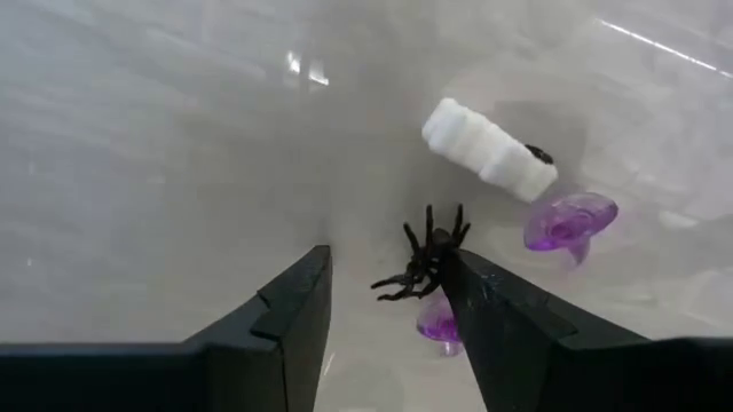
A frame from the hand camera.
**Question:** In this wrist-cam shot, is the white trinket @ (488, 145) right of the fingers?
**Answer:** Yes.

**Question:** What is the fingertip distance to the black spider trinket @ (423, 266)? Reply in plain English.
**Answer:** The fingertips are 0.7 centimeters from the black spider trinket @ (423, 266).

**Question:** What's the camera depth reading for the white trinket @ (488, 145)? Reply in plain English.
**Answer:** That's 8.4 centimeters.

